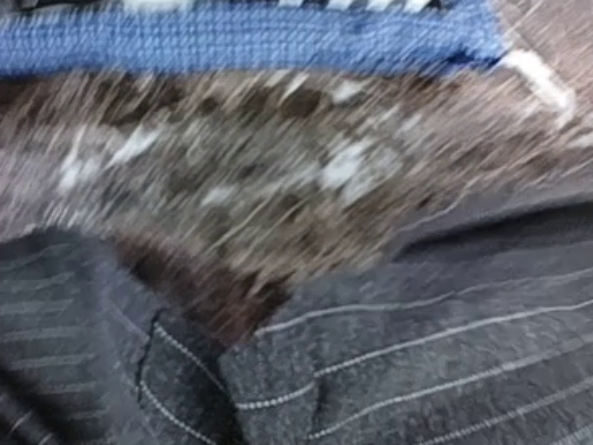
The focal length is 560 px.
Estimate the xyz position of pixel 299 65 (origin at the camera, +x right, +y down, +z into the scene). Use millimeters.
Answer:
(2, -65, 224)

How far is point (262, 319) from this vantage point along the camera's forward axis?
22.2cm

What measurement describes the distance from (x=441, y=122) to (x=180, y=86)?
0.389 feet

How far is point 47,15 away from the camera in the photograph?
0.194 metres

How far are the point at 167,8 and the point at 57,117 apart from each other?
0.232 feet

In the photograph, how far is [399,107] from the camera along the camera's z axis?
9.57 inches

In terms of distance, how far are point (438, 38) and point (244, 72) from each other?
85 mm

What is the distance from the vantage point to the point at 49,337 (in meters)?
0.188

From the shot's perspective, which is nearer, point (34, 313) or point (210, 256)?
point (34, 313)

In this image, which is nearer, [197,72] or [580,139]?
[197,72]

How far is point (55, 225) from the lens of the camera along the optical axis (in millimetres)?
215

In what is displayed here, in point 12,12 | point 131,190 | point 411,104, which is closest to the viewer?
point 12,12

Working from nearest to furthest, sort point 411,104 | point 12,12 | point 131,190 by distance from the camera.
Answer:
point 12,12 → point 131,190 → point 411,104

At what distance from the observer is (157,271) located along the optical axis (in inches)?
8.64

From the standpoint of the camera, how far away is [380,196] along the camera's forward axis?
0.236 metres

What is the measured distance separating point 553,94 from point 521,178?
51mm

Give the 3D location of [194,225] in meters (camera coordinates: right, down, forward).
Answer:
(-0.042, 0.001, 0.224)

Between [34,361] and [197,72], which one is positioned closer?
[34,361]

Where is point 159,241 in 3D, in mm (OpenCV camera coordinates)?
(-56, 8, 221)

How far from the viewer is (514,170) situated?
0.809ft

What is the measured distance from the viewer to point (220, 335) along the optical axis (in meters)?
0.219

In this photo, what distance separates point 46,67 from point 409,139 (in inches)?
6.41

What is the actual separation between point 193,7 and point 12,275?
12.6 cm
